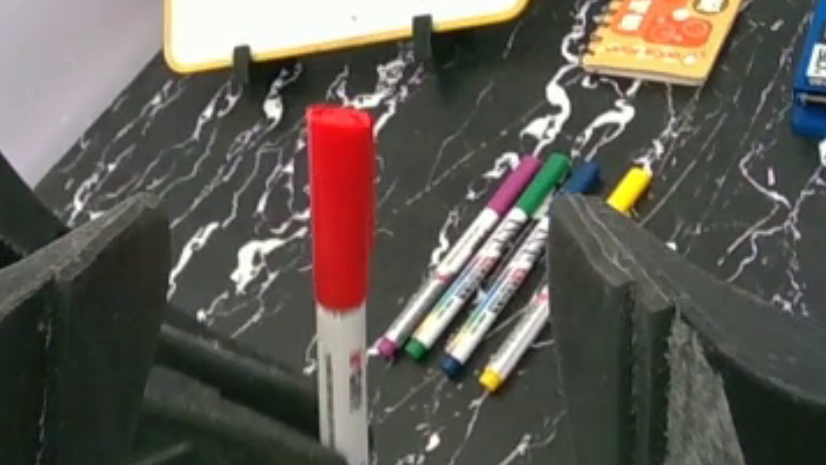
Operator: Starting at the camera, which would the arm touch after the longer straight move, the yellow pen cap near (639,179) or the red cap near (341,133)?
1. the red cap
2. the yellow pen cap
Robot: 2
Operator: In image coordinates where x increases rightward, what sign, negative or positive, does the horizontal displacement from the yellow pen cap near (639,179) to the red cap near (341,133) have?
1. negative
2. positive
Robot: 1
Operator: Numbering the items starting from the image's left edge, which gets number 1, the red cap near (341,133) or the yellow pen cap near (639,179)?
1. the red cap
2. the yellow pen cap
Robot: 1
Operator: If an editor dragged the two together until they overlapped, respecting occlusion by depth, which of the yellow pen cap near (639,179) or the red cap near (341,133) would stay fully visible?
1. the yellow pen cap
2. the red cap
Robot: 2
